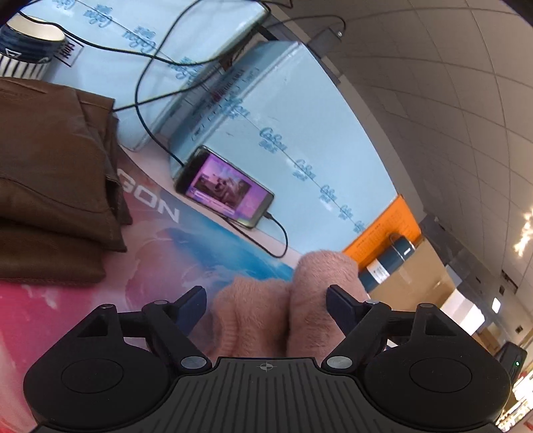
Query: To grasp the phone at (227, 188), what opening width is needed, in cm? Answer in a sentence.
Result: The phone at (227, 188) measures 7.4 centimeters across.
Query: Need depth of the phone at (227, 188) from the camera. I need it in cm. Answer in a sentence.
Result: The phone at (227, 188) has a depth from the camera of 36.4 centimeters.
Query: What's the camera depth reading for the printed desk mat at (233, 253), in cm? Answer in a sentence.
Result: The distance between the lens and the printed desk mat at (233, 253) is 31.5 centimeters.
